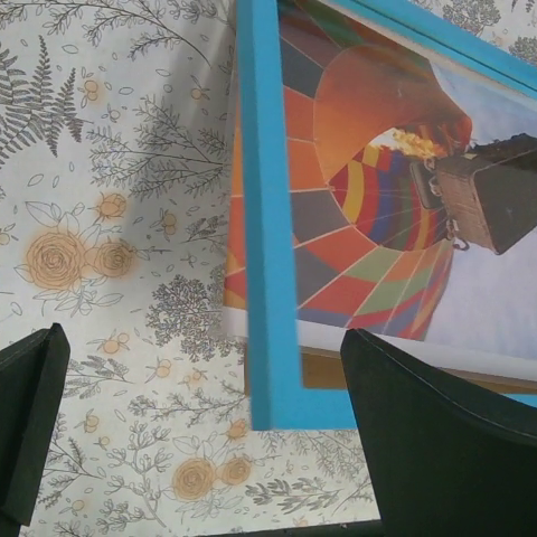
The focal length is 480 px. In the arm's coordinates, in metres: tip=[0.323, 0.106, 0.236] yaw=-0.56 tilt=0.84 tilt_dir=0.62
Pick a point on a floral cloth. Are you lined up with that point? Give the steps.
Floral cloth: pixel (46, 209)
Spot straight below the gripper: (91, 267)
Error right in the picture ≈ -0.030 m
Error up in the picture ≈ 0.041 m
Picture right, in the arm's axes = (cos(yaw), sin(yaw)) = (cos(-0.56), sin(-0.56)) = (0.847, -0.531)
Picture up, in the arm's axes = (-sin(yaw), cos(yaw)) = (0.531, 0.847)
Move = error right · picture right + error up · picture up = -0.030 · (0.847, -0.531) + 0.041 · (0.531, 0.847) = (-0.004, 0.051) m
Goal = tip + move = (0.323, 0.106) + (-0.004, 0.051) = (0.319, 0.157) m
Length of the move = √((-0.004)² + 0.051²) = 0.051 m
Lined up (within 0.02 m)? 0.051 ≥ 0.02, so no
